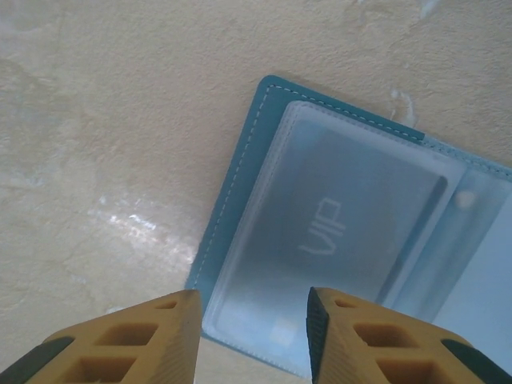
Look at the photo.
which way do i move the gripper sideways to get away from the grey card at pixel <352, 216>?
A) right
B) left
B

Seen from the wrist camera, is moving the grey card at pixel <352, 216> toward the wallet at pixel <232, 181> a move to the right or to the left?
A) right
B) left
B

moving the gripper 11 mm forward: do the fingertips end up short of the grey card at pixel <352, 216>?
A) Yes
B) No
A

